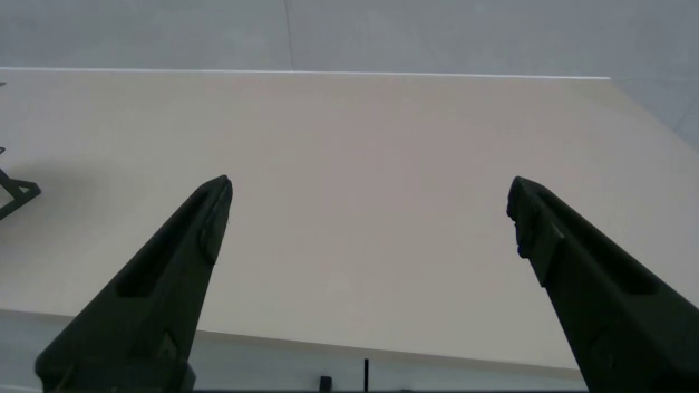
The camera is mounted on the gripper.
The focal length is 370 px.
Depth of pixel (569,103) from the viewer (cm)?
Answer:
60.5 cm
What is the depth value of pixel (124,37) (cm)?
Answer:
74.2 cm
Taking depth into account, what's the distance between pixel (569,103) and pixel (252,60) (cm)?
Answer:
59.3 cm
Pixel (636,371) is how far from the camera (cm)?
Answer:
6.8 cm
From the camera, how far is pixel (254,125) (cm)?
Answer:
52.4 cm
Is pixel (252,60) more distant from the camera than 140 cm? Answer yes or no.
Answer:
no
